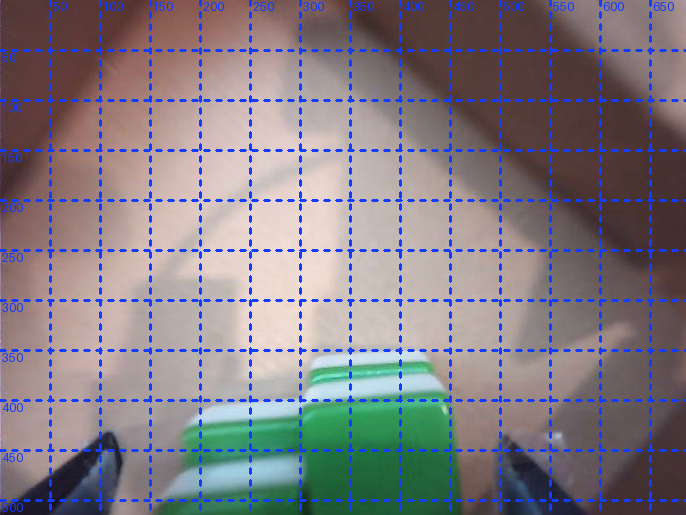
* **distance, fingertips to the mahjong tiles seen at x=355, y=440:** 1 centimeter
